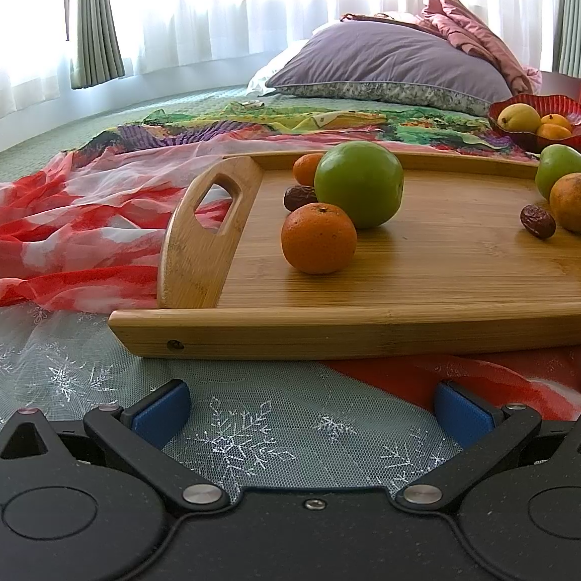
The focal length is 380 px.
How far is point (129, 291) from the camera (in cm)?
19.6
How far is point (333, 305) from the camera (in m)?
0.187
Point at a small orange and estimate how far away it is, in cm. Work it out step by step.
Pixel: (317, 237)
Edges: (281, 240), (356, 236)
Apparent size = √((356 - 281)² + (240 - 236)²) = 75 px
True size ≈ 3.9 cm
Distance = focal length · true size / apparent size = 380 · 3.9 / 75 = 19.8 cm
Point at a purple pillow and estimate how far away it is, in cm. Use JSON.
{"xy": [356, 60], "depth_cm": 84.5}
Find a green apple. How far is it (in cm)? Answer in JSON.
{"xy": [359, 178], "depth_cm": 21.7}
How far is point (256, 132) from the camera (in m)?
0.469
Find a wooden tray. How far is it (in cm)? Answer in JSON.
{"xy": [451, 275], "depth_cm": 20.4}
